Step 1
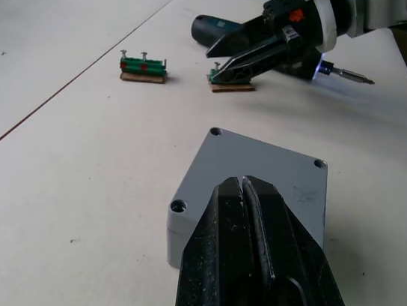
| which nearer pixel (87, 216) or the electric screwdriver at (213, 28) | pixel (87, 216) |
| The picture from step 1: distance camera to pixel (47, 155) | 0.234 m |
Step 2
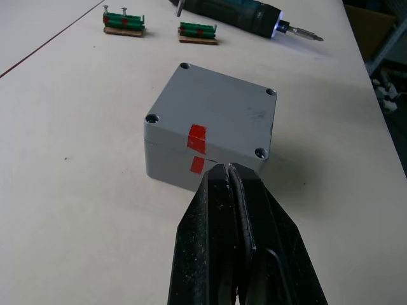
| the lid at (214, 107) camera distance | 0.165 m |
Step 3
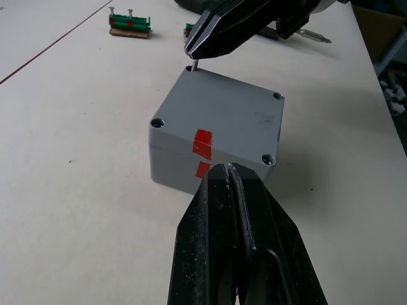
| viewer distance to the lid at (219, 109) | 0.152 m |
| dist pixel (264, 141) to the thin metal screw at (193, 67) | 0.077 m |
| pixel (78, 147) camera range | 0.195 m |
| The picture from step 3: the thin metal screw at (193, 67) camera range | 0.178 m |
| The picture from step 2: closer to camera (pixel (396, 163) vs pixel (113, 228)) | pixel (113, 228) |
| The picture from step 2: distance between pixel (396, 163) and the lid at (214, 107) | 0.200 m |
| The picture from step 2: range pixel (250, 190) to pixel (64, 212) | 0.139 m |
